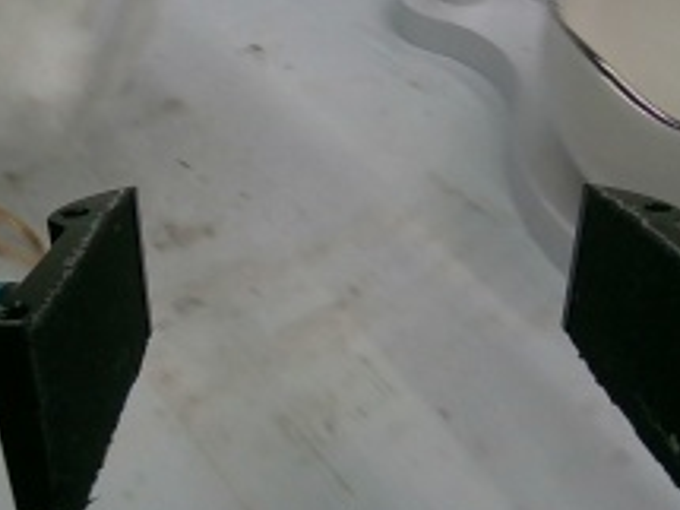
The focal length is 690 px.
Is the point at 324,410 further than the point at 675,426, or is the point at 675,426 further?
the point at 324,410

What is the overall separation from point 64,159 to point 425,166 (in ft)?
0.446

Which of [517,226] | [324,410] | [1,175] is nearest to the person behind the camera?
[324,410]

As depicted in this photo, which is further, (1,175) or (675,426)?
(1,175)

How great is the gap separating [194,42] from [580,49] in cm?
19.6

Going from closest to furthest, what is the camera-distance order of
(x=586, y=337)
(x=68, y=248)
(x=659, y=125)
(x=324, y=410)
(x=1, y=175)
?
(x=68, y=248)
(x=586, y=337)
(x=659, y=125)
(x=324, y=410)
(x=1, y=175)

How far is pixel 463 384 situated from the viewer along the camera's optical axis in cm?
18.9

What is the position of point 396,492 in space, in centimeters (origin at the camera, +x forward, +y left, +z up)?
(16.8, -1.4, -5.8)

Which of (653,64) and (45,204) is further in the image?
(45,204)

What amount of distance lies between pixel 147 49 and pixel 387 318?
0.607ft

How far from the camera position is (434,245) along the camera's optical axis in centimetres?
22.4

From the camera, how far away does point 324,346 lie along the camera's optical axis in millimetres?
198

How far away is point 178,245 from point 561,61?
0.128 meters

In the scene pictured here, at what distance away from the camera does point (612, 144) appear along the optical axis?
16.9 cm

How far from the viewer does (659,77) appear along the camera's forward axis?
21.6cm

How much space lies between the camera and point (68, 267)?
8.2 centimetres

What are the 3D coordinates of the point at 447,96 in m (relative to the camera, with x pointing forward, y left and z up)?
(0.280, -0.043, 0.063)

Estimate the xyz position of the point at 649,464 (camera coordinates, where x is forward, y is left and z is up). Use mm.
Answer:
(173, -77, -52)

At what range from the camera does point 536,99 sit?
0.254 m

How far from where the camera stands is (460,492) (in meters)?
0.168

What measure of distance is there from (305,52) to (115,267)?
0.747ft

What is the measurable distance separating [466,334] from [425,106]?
4.38 inches

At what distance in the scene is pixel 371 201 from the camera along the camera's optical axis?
239 mm
